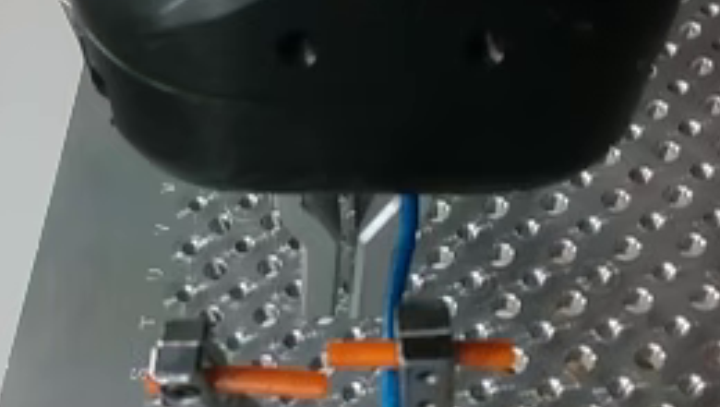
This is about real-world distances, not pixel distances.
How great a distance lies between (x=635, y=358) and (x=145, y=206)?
0.180 meters

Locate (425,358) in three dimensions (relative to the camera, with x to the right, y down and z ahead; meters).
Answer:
(0.007, 0.016, 0.089)

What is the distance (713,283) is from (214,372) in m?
0.222

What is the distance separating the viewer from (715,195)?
11.55 inches

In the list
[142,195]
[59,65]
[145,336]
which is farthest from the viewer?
[59,65]

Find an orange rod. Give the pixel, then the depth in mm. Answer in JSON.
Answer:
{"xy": [267, 380], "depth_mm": 91}

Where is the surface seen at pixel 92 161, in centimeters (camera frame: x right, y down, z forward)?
(-10.7, -1.7, 33.2)

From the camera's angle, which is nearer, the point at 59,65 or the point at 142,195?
the point at 142,195

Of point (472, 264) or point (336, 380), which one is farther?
point (472, 264)

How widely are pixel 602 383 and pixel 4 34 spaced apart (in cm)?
32.9

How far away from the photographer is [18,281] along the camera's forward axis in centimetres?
32.0

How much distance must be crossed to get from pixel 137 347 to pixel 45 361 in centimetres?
3.3

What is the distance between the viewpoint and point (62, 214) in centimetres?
31.9

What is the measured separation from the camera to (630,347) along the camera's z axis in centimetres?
26.5

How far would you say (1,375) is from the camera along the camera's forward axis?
297 millimetres

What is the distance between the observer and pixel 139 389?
0.271 meters

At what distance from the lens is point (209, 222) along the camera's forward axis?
311 millimetres

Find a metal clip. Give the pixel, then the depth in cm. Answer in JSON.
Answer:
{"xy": [427, 353], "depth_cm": 8.9}

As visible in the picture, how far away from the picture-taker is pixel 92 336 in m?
0.285
